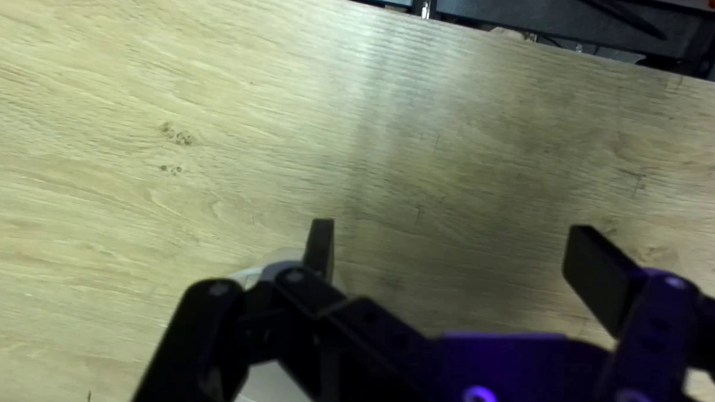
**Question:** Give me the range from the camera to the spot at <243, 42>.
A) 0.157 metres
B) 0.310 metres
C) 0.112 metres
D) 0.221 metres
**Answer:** B

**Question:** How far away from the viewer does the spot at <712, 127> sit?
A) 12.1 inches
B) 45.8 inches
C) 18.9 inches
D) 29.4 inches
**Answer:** A

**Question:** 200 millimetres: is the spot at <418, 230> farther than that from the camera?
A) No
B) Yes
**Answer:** B

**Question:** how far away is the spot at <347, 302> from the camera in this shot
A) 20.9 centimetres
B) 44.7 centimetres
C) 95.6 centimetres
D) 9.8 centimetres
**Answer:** D

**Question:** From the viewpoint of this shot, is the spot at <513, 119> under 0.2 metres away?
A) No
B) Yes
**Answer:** A

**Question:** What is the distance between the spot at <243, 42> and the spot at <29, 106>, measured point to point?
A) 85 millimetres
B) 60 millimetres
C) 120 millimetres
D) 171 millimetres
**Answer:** D

